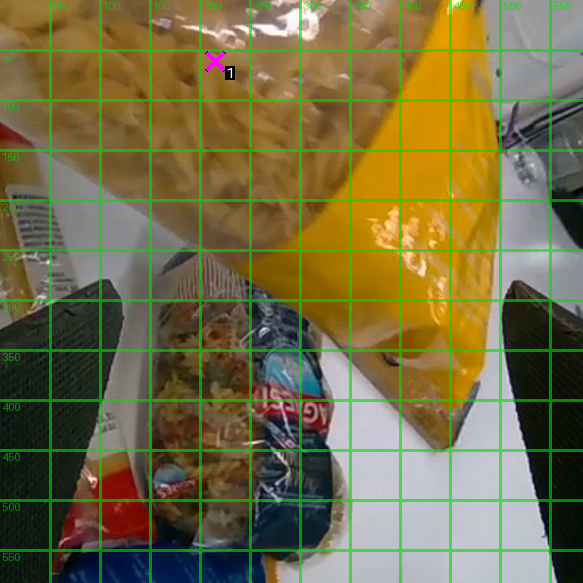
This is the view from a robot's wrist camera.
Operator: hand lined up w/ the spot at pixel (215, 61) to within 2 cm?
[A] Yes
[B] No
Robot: B
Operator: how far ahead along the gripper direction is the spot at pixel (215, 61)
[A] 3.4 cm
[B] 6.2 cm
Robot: A
